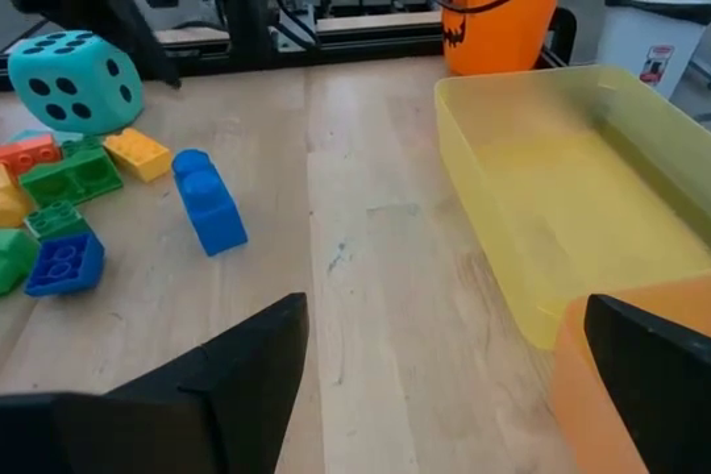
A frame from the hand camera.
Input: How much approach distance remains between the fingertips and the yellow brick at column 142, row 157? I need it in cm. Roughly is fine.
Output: 28 cm
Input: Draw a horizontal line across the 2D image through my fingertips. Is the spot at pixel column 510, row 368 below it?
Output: yes
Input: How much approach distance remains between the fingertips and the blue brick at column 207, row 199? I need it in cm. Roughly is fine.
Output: 19 cm
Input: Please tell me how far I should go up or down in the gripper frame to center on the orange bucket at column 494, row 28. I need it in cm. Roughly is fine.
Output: 11 cm up
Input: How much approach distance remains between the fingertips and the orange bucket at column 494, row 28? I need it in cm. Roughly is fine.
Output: 41 cm
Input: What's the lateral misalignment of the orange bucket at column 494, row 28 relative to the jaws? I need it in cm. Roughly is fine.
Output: 8 cm right
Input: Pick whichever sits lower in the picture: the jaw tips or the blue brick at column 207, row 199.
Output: the jaw tips
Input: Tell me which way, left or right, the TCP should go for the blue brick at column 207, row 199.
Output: left
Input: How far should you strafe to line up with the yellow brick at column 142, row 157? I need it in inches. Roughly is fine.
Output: 10 in left
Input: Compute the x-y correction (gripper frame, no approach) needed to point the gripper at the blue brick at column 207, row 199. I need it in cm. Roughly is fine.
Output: 15 cm left, then 2 cm down
